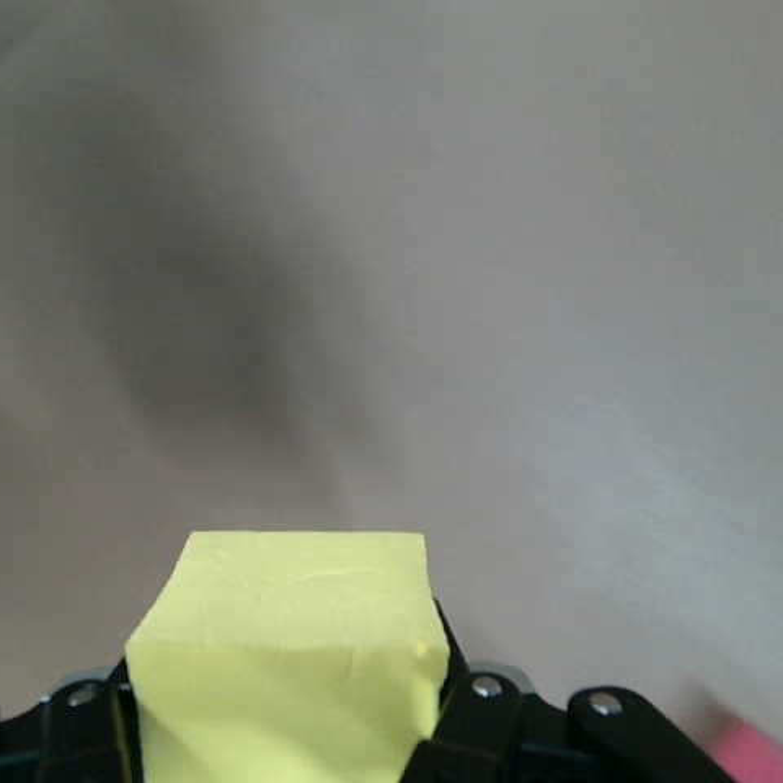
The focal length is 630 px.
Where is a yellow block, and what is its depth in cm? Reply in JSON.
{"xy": [286, 656], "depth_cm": 11.2}
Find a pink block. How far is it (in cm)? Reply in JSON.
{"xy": [743, 751], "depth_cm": 31.2}
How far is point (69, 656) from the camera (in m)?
0.36
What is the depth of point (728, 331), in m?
0.30
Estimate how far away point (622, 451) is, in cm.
31.1
